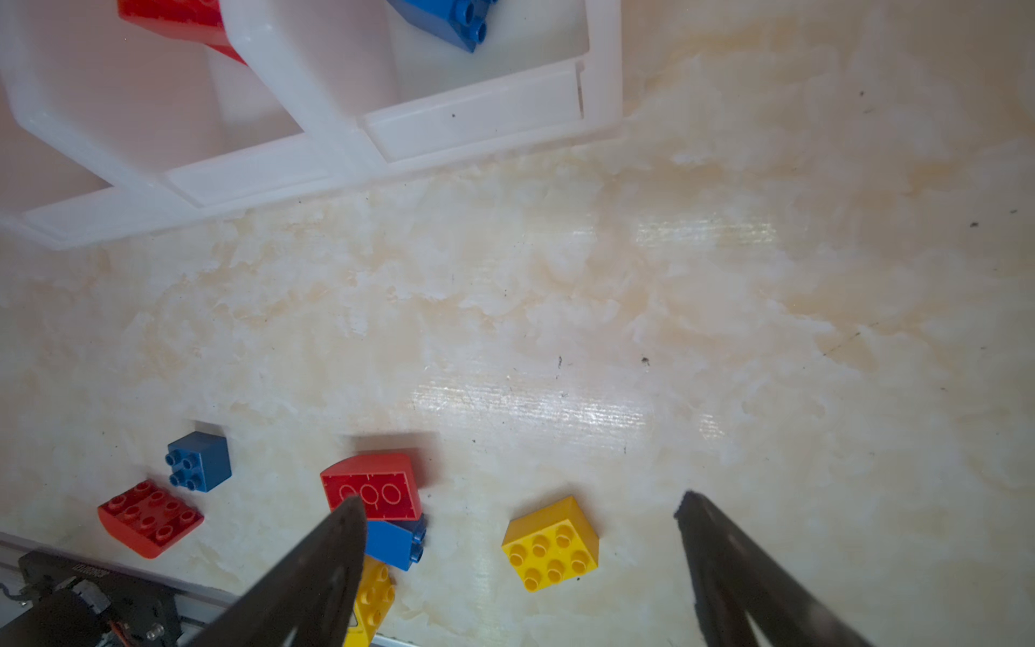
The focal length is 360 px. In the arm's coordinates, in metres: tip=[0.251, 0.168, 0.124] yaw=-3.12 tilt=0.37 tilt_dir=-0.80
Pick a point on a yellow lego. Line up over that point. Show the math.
Yellow lego: pixel (551, 542)
Spot straight below the gripper: (570, 365)
Error right in the picture ≈ -0.006 m
Error up in the picture ≈ -0.093 m
Picture right, in the arm's axes = (cos(yaw), sin(yaw)) = (cos(-3.12), sin(-3.12)) = (-1.000, -0.022)
Picture up, in the arm's axes = (-sin(yaw), cos(yaw)) = (0.022, -1.000)
Move = error right × picture right + error up × picture up = -0.006 × (-1.000, -0.022) + (-0.093) × (0.022, -1.000) = (0.004, 0.093) m
Goal = tip + move = (0.251, 0.168) + (0.004, 0.093) = (0.255, 0.261) m
Distance to move = √(0.004² + 0.093²) = 0.093 m
Lined up before the move (within 0.02 m)? 0.093 ≥ 0.02, so no
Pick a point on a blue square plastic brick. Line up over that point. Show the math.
Blue square plastic brick: pixel (199, 456)
Spot straight below the gripper: (570, 365)
Error right in the picture ≈ -0.264 m
Error up in the picture ≈ -0.079 m
Picture right, in the arm's axes = (cos(yaw), sin(yaw)) = (cos(-3.12), sin(-3.12)) = (-1.000, -0.022)
Picture up, in the arm's axes = (-sin(yaw), cos(yaw)) = (0.022, -1.000)
Move = error right × picture right + error up × picture up = -0.264 × (-1.000, -0.022) + (-0.079) × (0.022, -1.000) = (0.262, 0.085) m
Goal = tip + move = (0.251, 0.168) + (0.262, 0.085) = (0.513, 0.253) m
Distance to move = √(0.262² + 0.085²) = 0.275 m
Lined up before the move (within 0.02 m)? 0.275 ≥ 0.02, so no
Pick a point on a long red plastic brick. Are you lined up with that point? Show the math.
Long red plastic brick: pixel (145, 517)
Spot straight below the gripper: (570, 365)
Error right in the picture ≈ -0.329 m
Error up in the picture ≈ -0.137 m
Picture right, in the arm's axes = (cos(yaw), sin(yaw)) = (cos(-3.12), sin(-3.12)) = (-1.000, -0.022)
Picture up, in the arm's axes = (-sin(yaw), cos(yaw)) = (0.022, -1.000)
Move = error right × picture right + error up × picture up = -0.329 × (-1.000, -0.022) + (-0.137) × (0.022, -1.000) = (0.326, 0.144) m
Goal = tip + move = (0.251, 0.168) + (0.326, 0.144) = (0.577, 0.312) m
Distance to move = √(0.326² + 0.144²) = 0.356 m
Lined up (within 0.02 m)? 0.356 ≥ 0.02, so no
